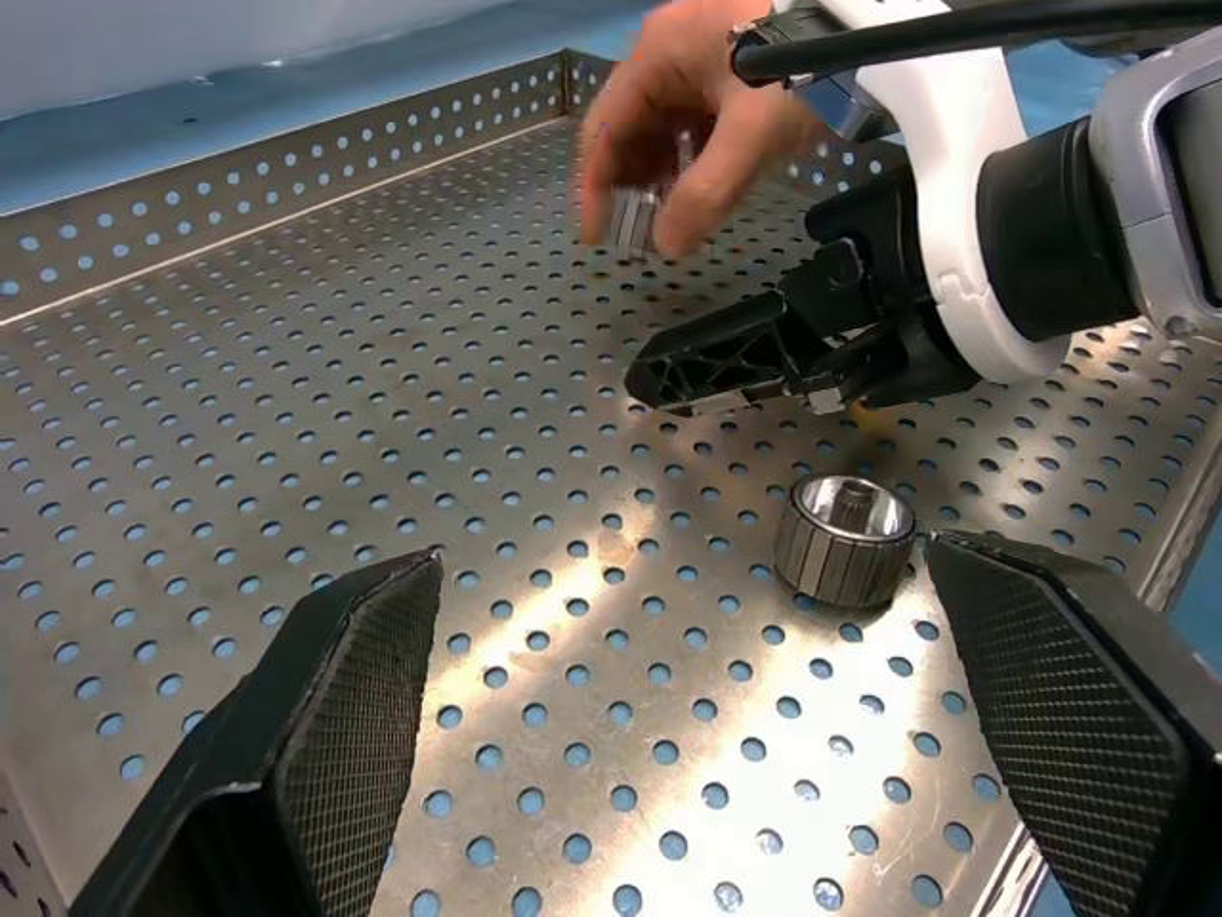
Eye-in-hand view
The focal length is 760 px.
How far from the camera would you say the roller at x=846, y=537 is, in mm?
~203 millimetres.

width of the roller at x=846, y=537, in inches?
~1.4 inches.

